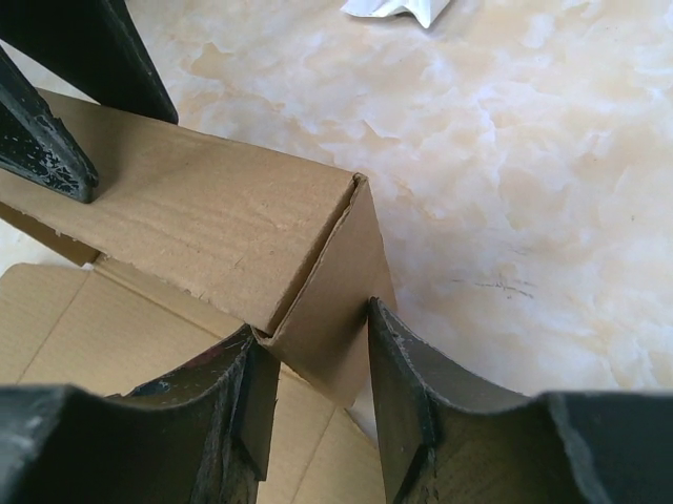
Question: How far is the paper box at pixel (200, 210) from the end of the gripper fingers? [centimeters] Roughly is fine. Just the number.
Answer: 6

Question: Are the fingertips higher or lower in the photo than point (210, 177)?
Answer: lower

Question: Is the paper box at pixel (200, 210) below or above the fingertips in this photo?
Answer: above

